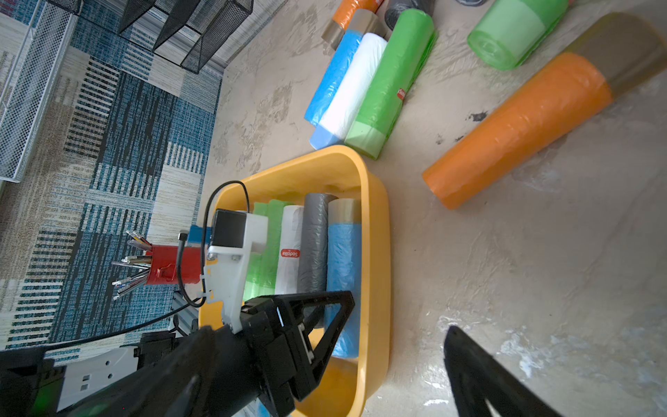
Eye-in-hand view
the depth move for the white roll near (293, 213) to reach the orange roll near (566, 94), relative to the camera, is closer
For the orange roll near (566, 94) to be centred across the width of the image, it must move to the left.
Vertical direction in the photo, the white roll near (293, 213) to the orange roll near (566, 94): up.
Toward the blue roll near (344, 55), the orange roll near (566, 94) needs a camera-frame move of 136 mm to the left, 122 mm up and 164 mm forward.
Measured against the orange roll near (566, 94), the white roll near (293, 213) falls to the left in the image.
